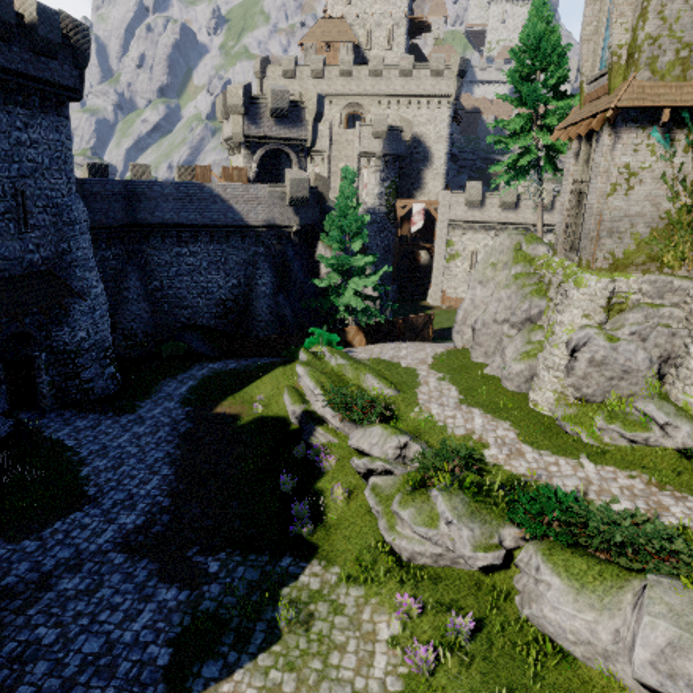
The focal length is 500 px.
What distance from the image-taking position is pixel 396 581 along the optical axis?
13.3 meters

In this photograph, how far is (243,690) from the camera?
420 inches

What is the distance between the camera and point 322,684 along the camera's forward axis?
35.8ft

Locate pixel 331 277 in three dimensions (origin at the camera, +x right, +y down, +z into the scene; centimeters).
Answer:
(-94, -421, 2991)

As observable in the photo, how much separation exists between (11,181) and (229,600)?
17.7 meters

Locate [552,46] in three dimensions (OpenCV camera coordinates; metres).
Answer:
(10.46, -15.40, 25.31)

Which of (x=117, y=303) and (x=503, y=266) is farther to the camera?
(x=117, y=303)

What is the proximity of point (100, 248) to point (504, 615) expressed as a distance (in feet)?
86.6

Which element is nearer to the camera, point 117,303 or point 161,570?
point 161,570

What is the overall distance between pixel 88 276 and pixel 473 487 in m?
19.9

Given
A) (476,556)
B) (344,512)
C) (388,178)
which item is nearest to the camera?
(476,556)

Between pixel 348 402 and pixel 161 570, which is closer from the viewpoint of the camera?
pixel 161 570

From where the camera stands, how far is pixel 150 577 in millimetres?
13500

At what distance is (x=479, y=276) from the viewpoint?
28.0m

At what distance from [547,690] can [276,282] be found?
2694 centimetres

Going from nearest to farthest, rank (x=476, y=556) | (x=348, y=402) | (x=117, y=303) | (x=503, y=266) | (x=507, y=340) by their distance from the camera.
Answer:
(x=476, y=556) → (x=348, y=402) → (x=507, y=340) → (x=503, y=266) → (x=117, y=303)

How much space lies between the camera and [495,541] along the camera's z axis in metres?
12.9

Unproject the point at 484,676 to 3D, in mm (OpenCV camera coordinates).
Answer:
(2750, 6609, 10881)

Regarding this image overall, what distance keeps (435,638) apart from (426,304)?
39.6 m

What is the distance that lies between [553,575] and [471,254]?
39568 mm

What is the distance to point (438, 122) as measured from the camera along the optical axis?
5034 centimetres

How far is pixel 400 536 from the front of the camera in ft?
45.9

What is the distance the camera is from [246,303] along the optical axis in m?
33.7
